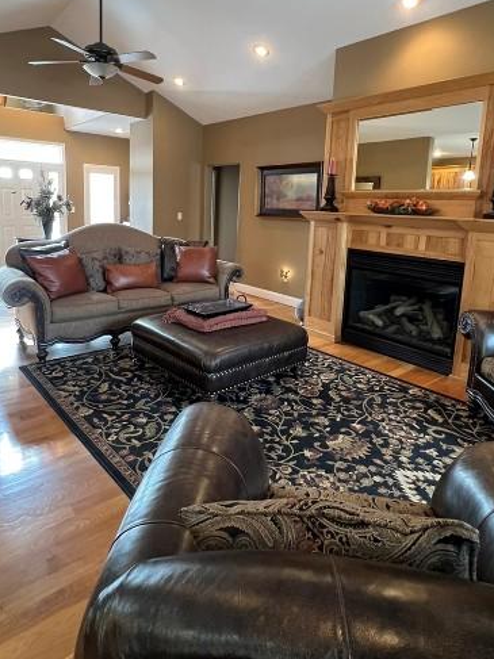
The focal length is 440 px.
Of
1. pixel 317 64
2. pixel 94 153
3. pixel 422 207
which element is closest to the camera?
pixel 422 207

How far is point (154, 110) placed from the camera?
6.10m

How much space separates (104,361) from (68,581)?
2070 millimetres

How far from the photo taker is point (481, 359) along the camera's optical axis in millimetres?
2762

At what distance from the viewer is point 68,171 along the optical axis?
7.87 meters

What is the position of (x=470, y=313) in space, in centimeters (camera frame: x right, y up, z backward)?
(144, 13, -287)

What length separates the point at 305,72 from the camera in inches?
176

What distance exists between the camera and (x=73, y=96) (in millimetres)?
5466

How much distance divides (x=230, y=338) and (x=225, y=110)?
4.38 metres

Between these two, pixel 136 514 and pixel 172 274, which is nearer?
pixel 136 514

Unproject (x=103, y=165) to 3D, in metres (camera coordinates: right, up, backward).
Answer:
(-2.89, 3.33, -8.30)

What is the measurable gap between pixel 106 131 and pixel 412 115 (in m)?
6.26

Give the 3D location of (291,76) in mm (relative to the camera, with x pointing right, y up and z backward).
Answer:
(511, 2916, -4636)

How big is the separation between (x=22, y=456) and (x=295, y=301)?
13.3 ft

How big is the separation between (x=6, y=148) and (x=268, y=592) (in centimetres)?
867

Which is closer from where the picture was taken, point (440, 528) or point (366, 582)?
point (366, 582)

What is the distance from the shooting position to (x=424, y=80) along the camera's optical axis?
3383mm

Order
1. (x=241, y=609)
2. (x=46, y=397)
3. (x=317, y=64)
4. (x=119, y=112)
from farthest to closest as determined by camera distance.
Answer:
(x=119, y=112) → (x=317, y=64) → (x=46, y=397) → (x=241, y=609)

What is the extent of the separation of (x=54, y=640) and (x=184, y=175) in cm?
621

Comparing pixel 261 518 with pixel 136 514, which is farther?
pixel 136 514

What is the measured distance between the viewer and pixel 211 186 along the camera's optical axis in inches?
272

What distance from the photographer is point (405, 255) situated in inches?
148

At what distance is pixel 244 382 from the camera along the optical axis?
2.96 meters
